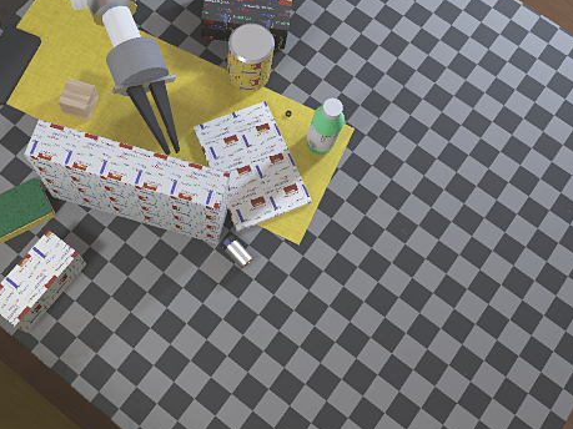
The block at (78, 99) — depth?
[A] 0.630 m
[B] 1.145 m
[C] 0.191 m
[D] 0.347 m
B
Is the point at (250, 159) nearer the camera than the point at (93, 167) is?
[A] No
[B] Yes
A
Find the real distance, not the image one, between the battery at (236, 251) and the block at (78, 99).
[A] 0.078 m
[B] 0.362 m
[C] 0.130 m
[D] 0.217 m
B
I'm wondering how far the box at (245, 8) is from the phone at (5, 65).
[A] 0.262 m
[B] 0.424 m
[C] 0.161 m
B
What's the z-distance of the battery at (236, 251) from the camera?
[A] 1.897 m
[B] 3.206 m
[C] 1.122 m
C
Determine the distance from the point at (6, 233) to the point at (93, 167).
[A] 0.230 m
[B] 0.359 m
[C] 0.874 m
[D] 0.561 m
A
